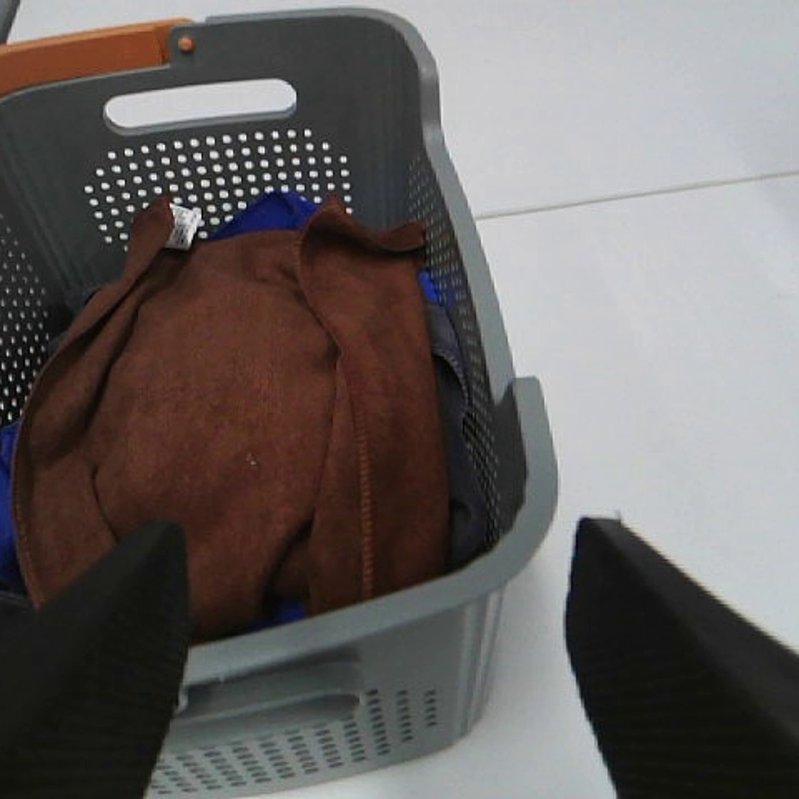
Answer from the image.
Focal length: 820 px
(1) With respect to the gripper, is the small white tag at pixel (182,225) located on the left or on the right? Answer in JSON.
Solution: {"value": "left"}
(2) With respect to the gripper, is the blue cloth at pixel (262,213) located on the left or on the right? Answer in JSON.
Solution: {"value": "left"}
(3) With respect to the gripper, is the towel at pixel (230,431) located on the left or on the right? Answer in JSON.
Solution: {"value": "left"}
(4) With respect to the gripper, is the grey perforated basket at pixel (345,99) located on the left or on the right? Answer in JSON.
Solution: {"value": "left"}
